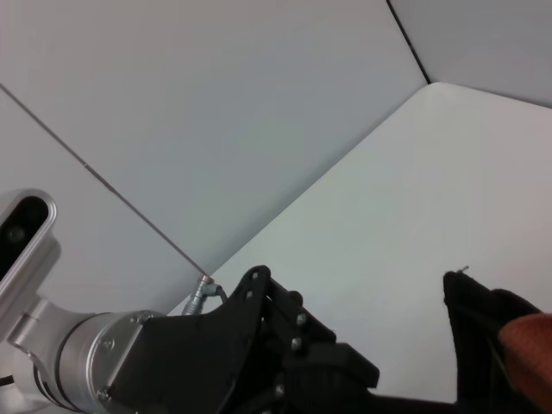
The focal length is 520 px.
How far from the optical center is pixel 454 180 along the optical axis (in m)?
0.56

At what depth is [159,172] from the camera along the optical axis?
2.135ft

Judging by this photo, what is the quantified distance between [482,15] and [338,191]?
25.9 cm

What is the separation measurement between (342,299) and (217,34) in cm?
33.6

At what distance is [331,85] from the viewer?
27.62 inches

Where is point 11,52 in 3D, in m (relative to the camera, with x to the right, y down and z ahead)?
(-0.276, -0.160, 0.538)

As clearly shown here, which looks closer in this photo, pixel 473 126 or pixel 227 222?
pixel 473 126

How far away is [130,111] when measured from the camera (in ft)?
2.00

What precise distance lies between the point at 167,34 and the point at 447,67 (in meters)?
0.36

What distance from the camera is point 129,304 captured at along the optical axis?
710 mm

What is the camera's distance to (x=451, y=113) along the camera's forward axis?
659mm

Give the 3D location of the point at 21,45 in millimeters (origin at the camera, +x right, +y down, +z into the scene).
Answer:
(-266, -167, 540)

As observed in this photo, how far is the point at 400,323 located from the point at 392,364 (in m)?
0.04

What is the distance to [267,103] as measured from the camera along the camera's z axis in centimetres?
67.4

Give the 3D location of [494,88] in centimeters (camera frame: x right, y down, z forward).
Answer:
(25.7, -14.5, 63.7)

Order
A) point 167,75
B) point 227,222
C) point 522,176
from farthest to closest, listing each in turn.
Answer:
point 227,222
point 167,75
point 522,176

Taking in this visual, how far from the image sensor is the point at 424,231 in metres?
0.54

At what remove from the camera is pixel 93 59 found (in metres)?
0.57

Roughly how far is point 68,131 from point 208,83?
0.17m

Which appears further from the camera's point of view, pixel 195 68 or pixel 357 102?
pixel 357 102

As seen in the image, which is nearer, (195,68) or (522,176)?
(522,176)

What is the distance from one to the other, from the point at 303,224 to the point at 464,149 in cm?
21.4

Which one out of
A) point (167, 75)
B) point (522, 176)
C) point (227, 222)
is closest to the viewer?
point (522, 176)
